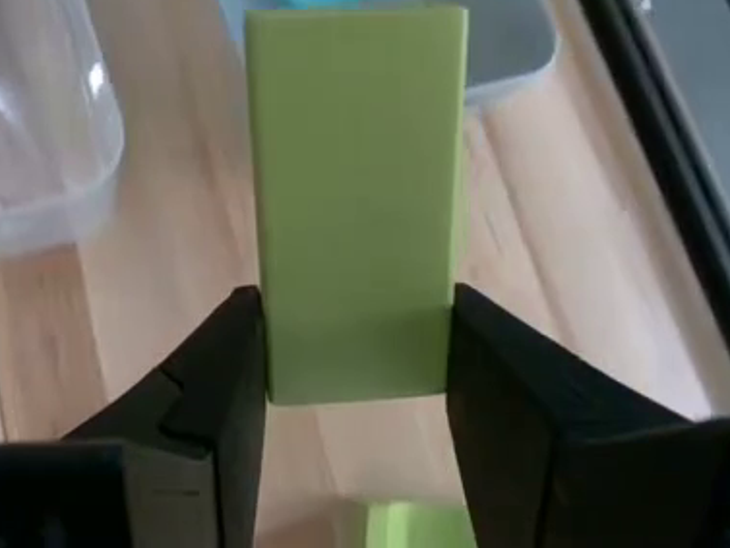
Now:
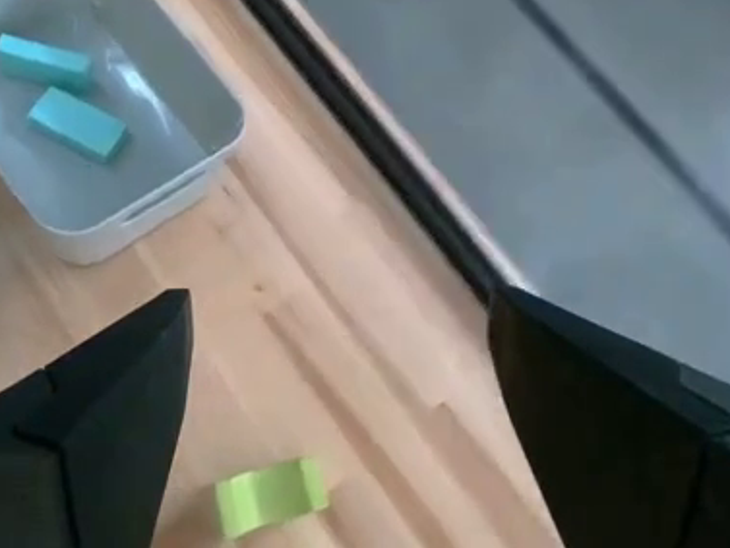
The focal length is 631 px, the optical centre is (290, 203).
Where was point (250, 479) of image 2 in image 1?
[407, 511]
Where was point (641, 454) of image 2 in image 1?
on the gripper
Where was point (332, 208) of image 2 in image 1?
[589, 205]
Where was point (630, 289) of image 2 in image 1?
out of view
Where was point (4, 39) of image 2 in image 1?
out of view
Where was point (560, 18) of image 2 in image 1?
out of view
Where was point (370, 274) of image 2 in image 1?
[616, 304]
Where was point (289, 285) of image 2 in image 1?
[512, 283]
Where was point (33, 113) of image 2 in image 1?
out of view
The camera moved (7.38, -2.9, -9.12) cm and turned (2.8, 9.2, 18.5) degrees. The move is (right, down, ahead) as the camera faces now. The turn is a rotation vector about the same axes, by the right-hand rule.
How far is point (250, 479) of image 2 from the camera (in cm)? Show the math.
Match in image 1: (407, 511)
Lens distortion: small
Corrected for the turn = (407, 511) rotated by (-2.8, -9.2, -18.5) degrees = (403, 503)
Shift in x = 403 − 250 = 153 px
Pixels from centre = 403 − 290 = 113 px
Depth = (focal length × move right − pixels from centre × move ahead) / shift = (631 × 7.38 − 113 × (-9.12)) / 153 = (4656.78 − (-1030.56)) / 153 = 5687.34 / 153 = 37.2 cm
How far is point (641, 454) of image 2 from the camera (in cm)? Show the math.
Match in image 1: it moves with the camera, so can't triangulate
Estimated depth ≈ 6.8 cm
